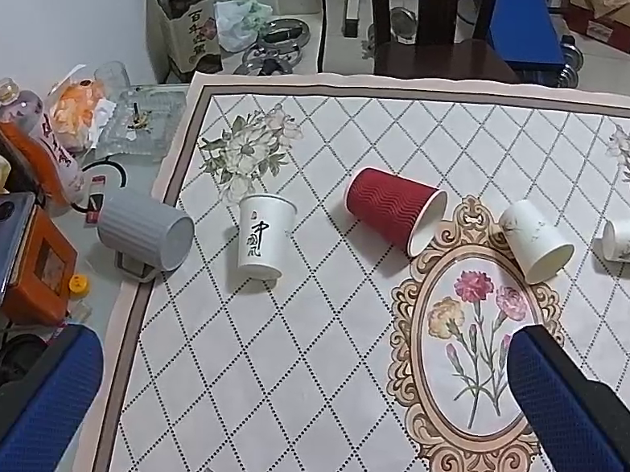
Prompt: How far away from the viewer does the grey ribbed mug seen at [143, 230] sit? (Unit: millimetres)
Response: It's 580 millimetres away.

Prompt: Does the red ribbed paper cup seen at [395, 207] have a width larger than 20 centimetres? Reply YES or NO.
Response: NO

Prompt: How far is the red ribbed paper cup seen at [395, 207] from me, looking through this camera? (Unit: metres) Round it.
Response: Roughly 0.58 metres from the viewpoint.

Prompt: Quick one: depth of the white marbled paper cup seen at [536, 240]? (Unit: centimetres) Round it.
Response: Close to 54 centimetres.

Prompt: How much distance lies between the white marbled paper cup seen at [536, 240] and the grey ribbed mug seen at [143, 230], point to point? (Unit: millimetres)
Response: It comes to 475 millimetres.

